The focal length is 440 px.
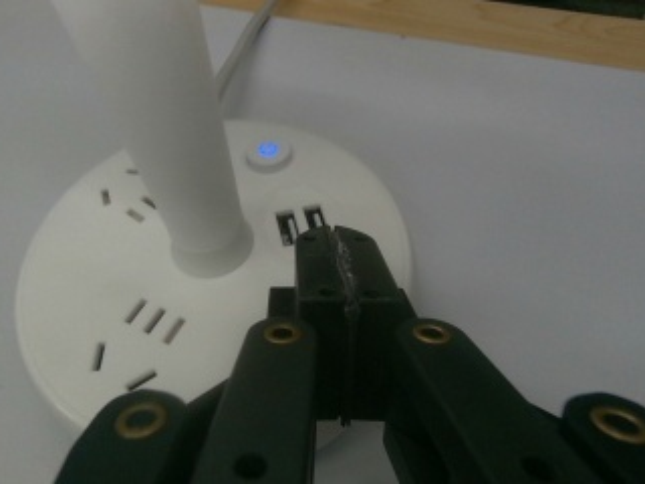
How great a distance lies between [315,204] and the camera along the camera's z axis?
13.6 centimetres

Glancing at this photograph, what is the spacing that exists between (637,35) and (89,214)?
12.71 inches

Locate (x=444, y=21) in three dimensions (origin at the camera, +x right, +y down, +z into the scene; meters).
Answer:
(0.079, -0.144, 0.290)

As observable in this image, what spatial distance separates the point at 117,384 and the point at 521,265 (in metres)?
0.135

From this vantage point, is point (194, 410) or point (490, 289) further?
point (490, 289)

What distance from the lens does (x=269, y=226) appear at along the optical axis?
13.0cm

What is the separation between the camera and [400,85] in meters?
0.221

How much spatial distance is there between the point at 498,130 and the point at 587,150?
0.036 m

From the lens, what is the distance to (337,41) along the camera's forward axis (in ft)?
0.803

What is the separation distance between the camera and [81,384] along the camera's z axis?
0.102m

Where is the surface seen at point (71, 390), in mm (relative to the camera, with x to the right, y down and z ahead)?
(-61, 36, 101)

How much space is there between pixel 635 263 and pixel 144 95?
16.8 centimetres

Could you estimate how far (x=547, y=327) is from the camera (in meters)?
0.146

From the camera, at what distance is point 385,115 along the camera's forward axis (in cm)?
20.7

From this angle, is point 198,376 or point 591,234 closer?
point 198,376

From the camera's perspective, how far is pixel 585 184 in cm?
18.3

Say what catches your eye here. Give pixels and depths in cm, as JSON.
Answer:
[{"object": "white stem", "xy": [166, 122], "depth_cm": 7.9}, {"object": "button", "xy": [271, 152], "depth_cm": 14.7}]

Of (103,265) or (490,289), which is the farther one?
(490,289)
